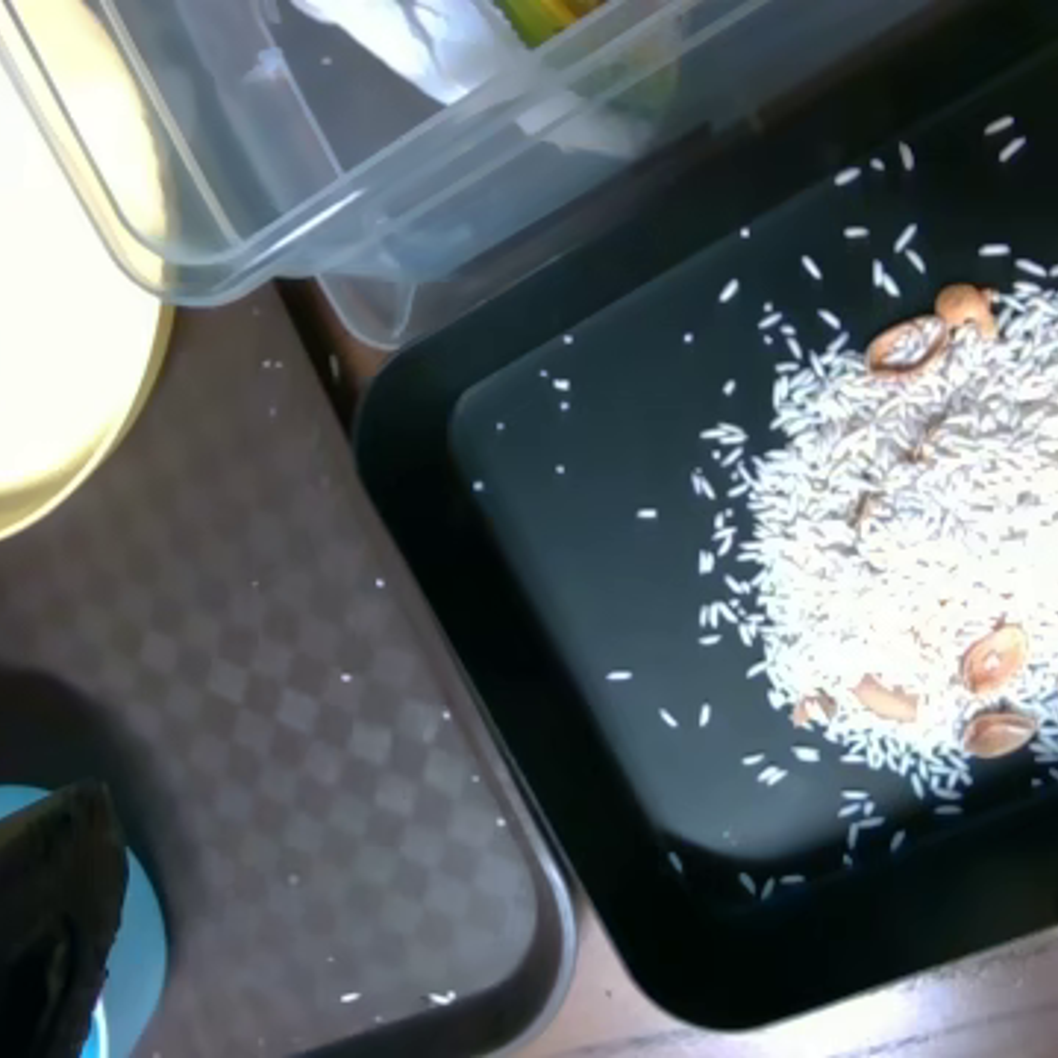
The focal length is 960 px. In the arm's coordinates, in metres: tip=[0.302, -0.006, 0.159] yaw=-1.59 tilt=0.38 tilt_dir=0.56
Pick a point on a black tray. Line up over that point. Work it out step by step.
Black tray: at (565, 592)
Going straight down, the gripper lands at: (715, 587)
Error right in the picture ≈ -0.041 m
Error up in the picture ≈ -0.003 m
Picture right, in the arm's axes = (cos(yaw), sin(yaw)) = (cos(-1.59), sin(-1.59)) = (-0.019, -1.000)
Picture up, in the arm's axes = (-sin(yaw), cos(yaw)) = (1.000, -0.019)
Move = error right * picture right + error up * picture up = -0.041 * (-0.019, -1.000) + (-0.003) * (1.000, -0.019) = (-0.002, 0.041) m
Goal = tip + move = (0.302, -0.006) + (-0.002, 0.041) = (0.300, 0.035) m
Length of the move = sqrt((-0.002)^2 + 0.041^2) = 0.041 m
Lined up before the move (within 0.02 m)? 0.041 >= 0.02, so no
